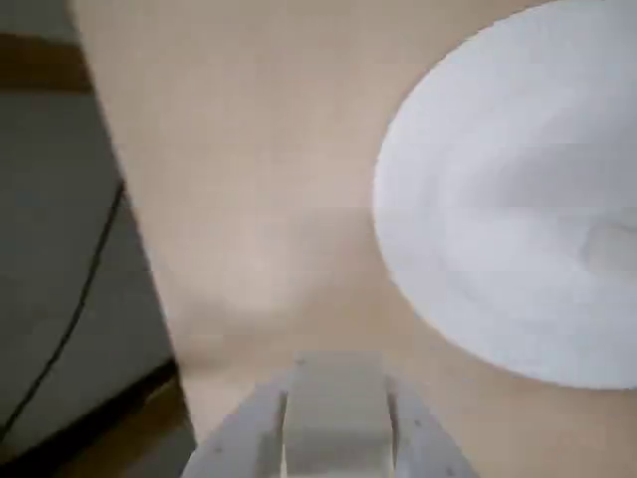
the spot at pixel column 380, row 430 observed depth:
0.09 meters
the spot at pixel column 347, row 435 distance to camera:
0.09 meters
